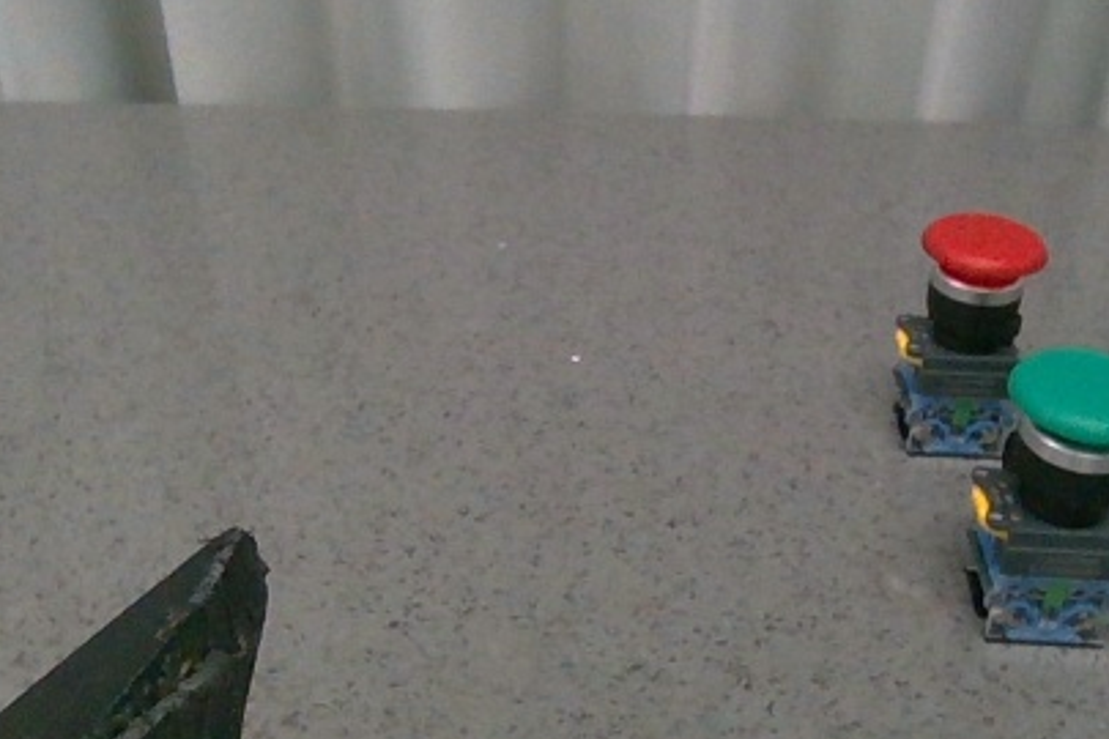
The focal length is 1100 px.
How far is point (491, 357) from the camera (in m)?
0.41
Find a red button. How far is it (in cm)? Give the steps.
Position in the image: (992, 253)
Edges: (929, 251), (1047, 251)
Span in the image = 1047 - 929 = 118 px
True span: about 3.5 cm
Distance from the camera = focal length * true span / span in the image = 1100 * 3.5 / 118 = 32.6 cm
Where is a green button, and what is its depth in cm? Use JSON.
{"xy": [1093, 398], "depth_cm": 25.6}
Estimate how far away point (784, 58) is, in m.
0.66
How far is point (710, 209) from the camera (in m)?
0.54
